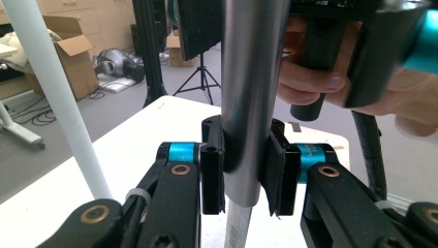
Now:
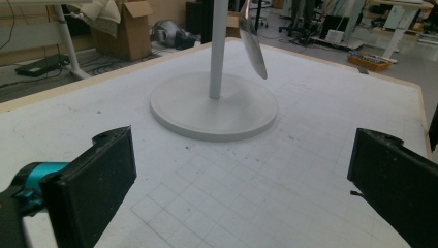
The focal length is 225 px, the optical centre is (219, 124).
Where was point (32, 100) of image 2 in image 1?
out of view
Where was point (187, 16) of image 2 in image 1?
[134, 38]
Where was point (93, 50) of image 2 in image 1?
[31, 92]
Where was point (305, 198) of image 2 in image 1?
out of view
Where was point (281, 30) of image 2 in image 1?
hidden
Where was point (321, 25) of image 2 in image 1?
hidden
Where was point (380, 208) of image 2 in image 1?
on the gripper
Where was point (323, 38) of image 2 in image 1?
hidden
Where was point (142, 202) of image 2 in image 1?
out of view
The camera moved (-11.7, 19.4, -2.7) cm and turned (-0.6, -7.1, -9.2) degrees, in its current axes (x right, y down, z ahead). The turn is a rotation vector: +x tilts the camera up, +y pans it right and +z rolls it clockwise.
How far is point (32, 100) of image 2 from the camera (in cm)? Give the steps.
Same point in image 1: out of view, so can't triangulate
Depth ~ 35.0 cm
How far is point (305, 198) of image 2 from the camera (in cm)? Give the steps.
Same point in image 1: out of view, so can't triangulate
Depth ~ 23.4 cm
